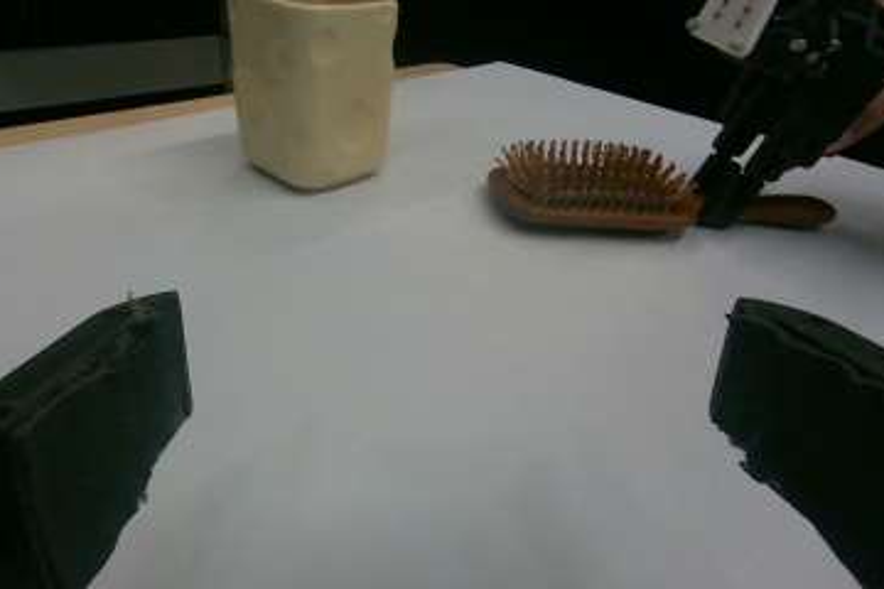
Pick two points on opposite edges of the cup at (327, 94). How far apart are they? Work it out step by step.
Real size ≈ 9.8 cm
Edge pixels: (236, 94), (391, 94)
Size in the image = 391 - 236 = 155 px
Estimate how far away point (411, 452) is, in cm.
18.9
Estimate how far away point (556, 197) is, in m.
0.329
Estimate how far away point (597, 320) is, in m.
0.263
